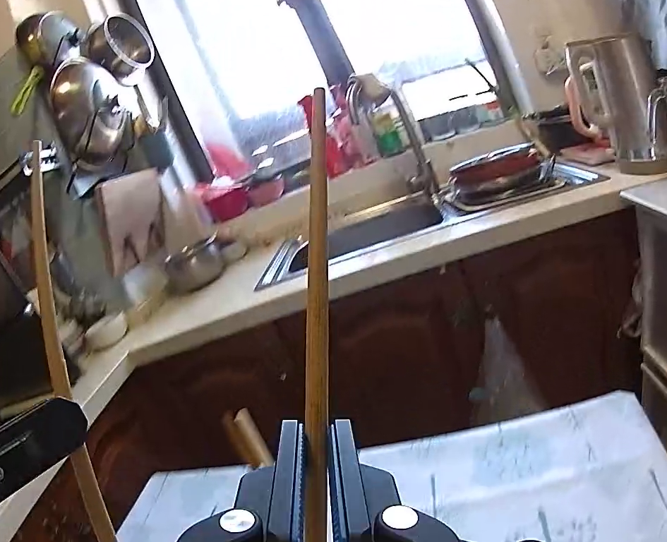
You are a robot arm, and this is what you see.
Q: How far does point [477, 454] lie from the point of view of this shot? Report lengths in centimetres.
A: Approx. 49.3 centimetres
Q: Tell me how far into the scene point [538, 308] sits, measured from the camera. Report lengths in centimetres.
A: Approx. 99.3 centimetres
Q: Am I right that point [495, 402] is closer to the camera than point [454, 94], or not? Reply YES or NO.
A: YES
Q: What is the depth value of point [556, 321]? Report lengths in centimetres.
A: Approx. 99.9 centimetres
